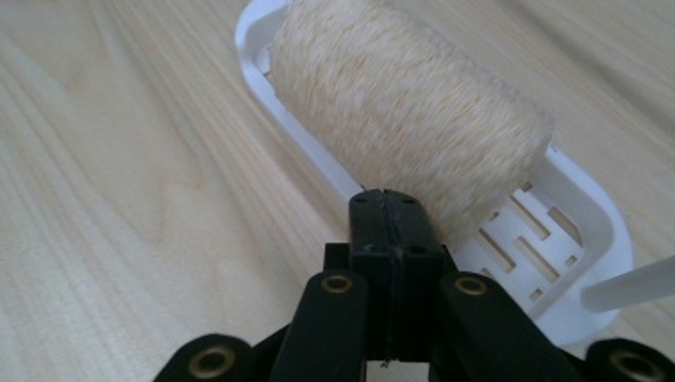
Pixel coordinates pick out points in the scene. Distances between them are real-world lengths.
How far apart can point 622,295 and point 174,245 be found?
0.131m

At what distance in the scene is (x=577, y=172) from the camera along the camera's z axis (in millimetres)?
127

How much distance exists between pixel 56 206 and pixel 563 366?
155 mm

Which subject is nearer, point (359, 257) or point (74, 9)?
point (359, 257)

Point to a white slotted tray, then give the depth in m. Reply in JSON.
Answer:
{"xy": [581, 238], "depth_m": 0.130}

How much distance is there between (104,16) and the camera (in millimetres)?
173

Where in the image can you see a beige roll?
[408, 127]

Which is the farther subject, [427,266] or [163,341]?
[163,341]

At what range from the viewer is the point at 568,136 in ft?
0.493

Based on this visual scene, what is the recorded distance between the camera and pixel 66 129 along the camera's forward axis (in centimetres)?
14.9

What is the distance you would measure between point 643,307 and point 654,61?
11.2cm

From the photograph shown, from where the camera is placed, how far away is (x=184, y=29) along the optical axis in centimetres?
17.0

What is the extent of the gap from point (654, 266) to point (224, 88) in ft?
0.489

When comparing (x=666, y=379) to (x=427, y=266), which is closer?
(x=666, y=379)

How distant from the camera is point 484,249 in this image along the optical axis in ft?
0.424

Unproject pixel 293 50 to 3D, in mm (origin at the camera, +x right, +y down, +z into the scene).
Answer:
(-13, -41, 115)

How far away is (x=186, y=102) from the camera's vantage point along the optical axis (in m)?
0.154

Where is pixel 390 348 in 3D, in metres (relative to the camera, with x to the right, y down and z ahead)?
(0.011, 0.032, 0.078)

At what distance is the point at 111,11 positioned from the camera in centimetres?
17.5
